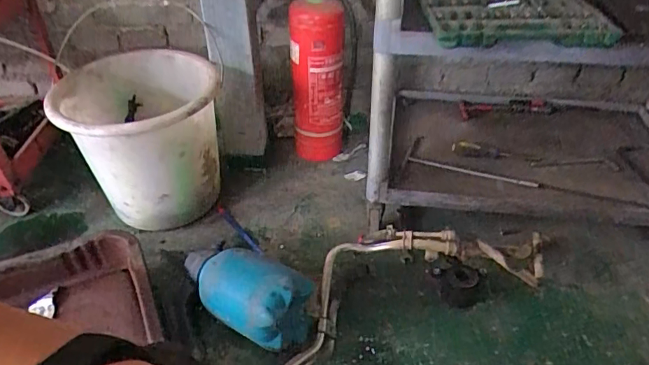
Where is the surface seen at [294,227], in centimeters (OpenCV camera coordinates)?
(-6.7, 10.2, 107.2)

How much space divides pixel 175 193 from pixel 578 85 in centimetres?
125.3

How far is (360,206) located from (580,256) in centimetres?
47.2

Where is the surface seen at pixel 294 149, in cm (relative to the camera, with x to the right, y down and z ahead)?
(-7.9, -8.7, 126.5)

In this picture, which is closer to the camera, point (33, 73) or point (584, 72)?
point (33, 73)

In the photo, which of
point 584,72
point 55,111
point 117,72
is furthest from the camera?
point 584,72

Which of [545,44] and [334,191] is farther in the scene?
[334,191]

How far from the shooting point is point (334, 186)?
115.5 cm

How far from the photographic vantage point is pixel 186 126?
841 mm

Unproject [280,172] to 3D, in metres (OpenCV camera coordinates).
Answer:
(-0.107, -0.025, 1.157)

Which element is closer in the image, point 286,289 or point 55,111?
point 286,289

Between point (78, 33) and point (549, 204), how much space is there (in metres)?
1.166

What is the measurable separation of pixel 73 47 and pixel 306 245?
0.803 m

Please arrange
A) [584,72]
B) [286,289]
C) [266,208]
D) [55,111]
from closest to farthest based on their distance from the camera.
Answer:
1. [286,289]
2. [55,111]
3. [266,208]
4. [584,72]

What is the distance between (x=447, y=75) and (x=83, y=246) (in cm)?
101.2

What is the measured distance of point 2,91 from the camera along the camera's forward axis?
1.179m

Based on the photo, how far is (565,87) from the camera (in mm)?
1491

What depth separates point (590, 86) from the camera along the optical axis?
4.676ft

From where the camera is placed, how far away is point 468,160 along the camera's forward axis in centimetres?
100.9

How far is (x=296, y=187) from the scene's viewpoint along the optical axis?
1141mm

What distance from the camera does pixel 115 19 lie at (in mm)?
1045

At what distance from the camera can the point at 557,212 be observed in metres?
0.954

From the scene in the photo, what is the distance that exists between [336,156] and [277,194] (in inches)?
8.30
